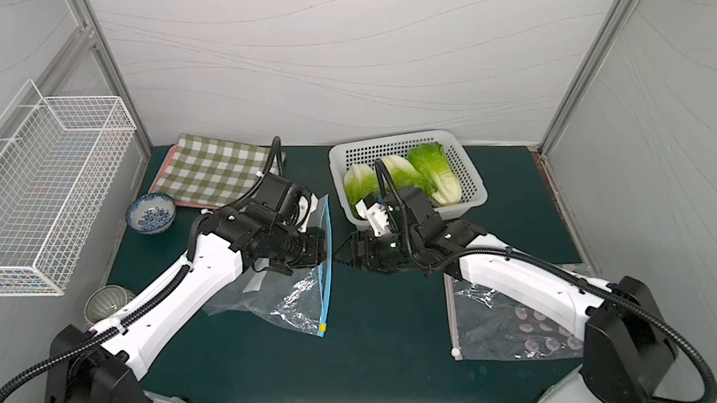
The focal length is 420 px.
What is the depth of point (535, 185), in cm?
117.4
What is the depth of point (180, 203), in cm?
109.7
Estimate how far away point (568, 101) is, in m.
1.12
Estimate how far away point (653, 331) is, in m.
0.47
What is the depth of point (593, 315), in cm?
45.6
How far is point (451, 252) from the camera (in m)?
0.60
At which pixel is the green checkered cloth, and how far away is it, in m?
(204, 171), 1.176 m
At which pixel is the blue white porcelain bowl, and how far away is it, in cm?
(152, 213), 107.1 cm
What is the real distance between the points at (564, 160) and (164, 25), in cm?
112.0
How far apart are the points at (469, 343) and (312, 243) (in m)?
0.44
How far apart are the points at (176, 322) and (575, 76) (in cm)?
109.6
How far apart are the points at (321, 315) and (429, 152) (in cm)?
53.1
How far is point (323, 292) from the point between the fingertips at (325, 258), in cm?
6.3
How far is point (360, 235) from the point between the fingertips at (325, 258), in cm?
10.0
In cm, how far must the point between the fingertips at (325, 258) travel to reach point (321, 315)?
10.3
